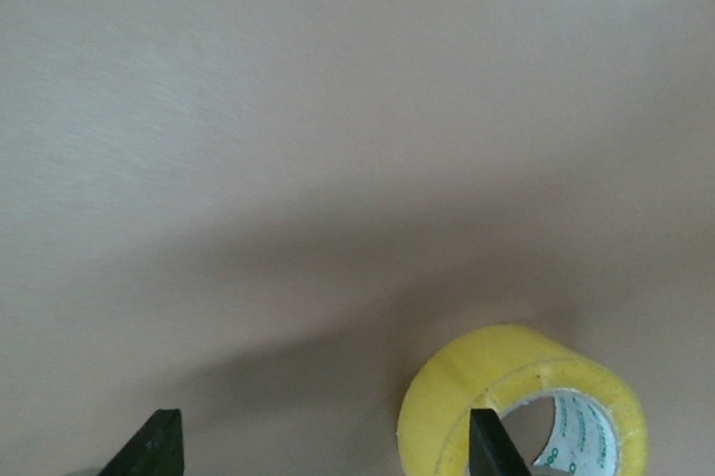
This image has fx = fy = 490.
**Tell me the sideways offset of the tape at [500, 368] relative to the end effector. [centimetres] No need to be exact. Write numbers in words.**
right seven centimetres

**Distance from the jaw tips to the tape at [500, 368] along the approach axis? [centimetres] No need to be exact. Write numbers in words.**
five centimetres

